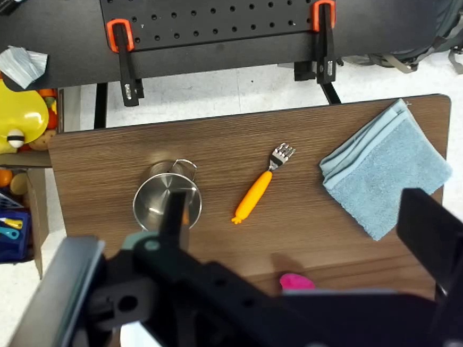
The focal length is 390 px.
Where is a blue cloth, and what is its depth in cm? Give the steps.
Location: (385, 172)
Edges: (341, 207), (427, 139)
Apparent size = √((427 - 341)² + (207 - 139)²) = 110 px
True size ≈ 16.4 cm
Distance from the camera = focal length × true size / apparent size = 390 × 16.4 / 110 = 58.1 cm
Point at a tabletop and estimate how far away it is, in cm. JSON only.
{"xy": [228, 138], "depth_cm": 60.1}
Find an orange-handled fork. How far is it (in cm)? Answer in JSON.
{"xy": [260, 184], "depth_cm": 61.6}
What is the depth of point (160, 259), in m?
0.106
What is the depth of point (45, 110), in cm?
104.8
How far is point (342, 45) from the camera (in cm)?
55.2
